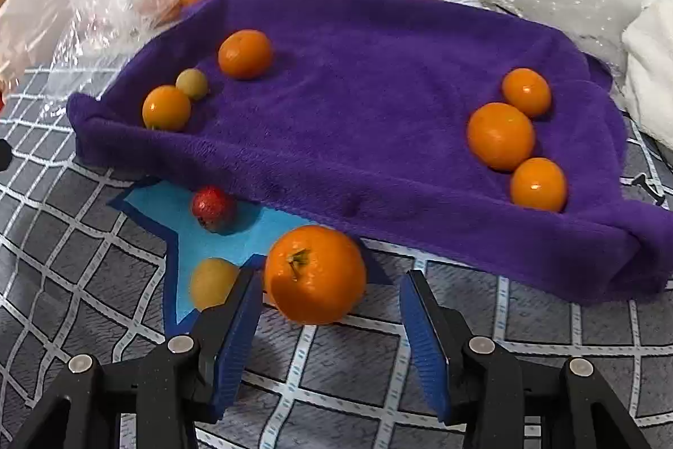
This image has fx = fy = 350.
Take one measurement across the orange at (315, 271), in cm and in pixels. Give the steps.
Real size ≈ 4.0 cm
Edges: (315, 225), (315, 323)
Size in the image = 323 - 225 = 98 px
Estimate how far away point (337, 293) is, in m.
0.128
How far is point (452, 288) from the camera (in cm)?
15.2
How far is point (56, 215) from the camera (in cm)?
18.7
